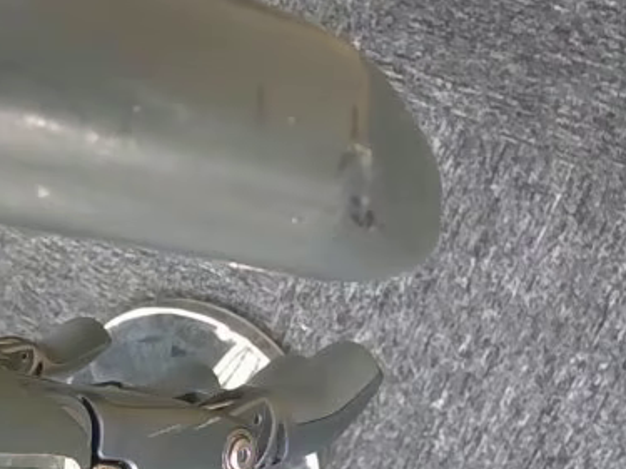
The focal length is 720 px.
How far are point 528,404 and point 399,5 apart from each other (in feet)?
1.252

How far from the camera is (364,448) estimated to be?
30.08 inches

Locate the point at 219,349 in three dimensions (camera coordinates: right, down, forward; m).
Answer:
(-0.102, 0.123, 0.775)

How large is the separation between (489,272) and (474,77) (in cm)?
17.6

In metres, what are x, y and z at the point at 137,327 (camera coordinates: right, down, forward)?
(-0.198, 0.105, 0.794)

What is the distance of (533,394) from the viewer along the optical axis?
0.704 metres

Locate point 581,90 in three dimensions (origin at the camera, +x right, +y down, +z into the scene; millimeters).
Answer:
(219, -121, 638)

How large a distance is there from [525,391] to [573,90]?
0.272m

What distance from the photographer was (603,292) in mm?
668

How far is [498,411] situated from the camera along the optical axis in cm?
71.5

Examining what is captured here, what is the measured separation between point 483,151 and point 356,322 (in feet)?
0.678

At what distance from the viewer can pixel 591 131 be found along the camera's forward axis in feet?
2.109

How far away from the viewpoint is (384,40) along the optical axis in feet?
2.218

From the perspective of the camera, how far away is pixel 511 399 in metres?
0.710

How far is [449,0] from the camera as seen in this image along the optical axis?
65.3cm

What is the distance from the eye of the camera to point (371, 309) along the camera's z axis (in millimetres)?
733
